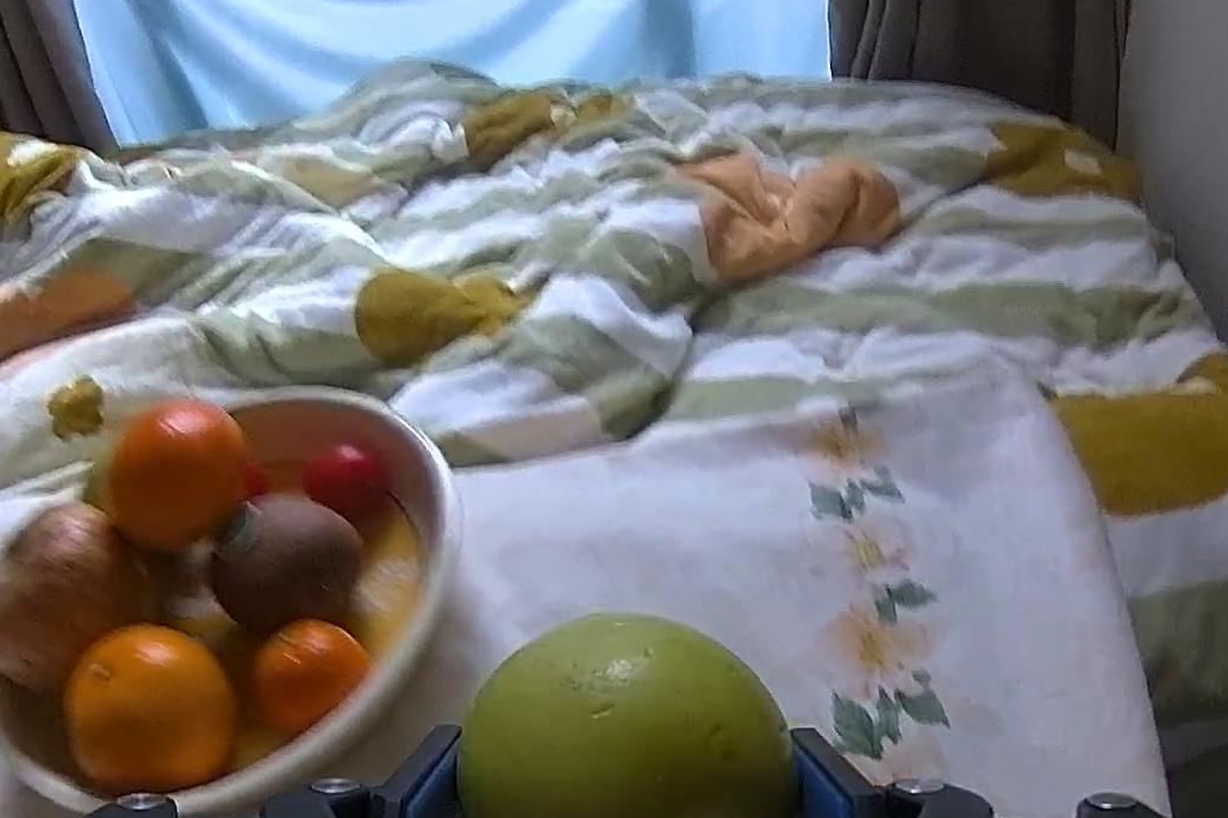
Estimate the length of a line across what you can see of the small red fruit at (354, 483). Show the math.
Actual span ≈ 3.5 cm
Endpoints: (313, 459), (389, 504)
Span in pixels = √((389 - 313)² + (504 - 459)²) = 88 px
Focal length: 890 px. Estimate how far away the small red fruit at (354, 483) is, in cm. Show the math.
Distance from the camera = focal length × actual span / span in pixels = 890 × 3.5 / 88 = 35.4 cm
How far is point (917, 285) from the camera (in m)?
0.735
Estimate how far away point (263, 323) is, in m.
0.747
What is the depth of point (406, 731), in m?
0.276
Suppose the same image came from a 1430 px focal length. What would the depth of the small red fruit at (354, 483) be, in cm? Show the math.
Distance from the camera = focal length × actual span / span in pixels = 1430 × 3.5 / 88 = 56.9 cm
